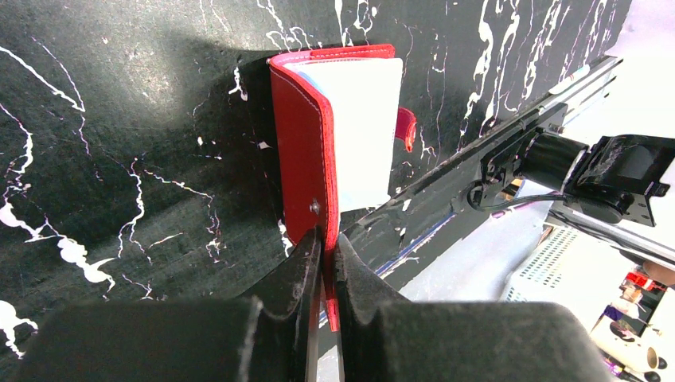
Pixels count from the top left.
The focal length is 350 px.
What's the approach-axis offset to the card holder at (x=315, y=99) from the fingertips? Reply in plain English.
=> About 0.008 metres.
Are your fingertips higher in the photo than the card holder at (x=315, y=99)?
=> No.
